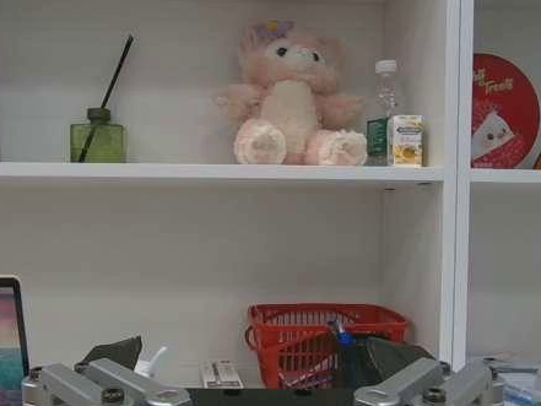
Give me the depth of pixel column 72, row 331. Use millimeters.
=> 828 mm
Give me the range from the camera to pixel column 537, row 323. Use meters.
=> 0.945 m
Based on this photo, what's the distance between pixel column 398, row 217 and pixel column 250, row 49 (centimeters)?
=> 37.5 cm
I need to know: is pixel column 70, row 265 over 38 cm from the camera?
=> yes
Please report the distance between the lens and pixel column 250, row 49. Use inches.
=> 32.2 in
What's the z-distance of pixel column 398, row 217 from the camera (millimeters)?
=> 831 mm
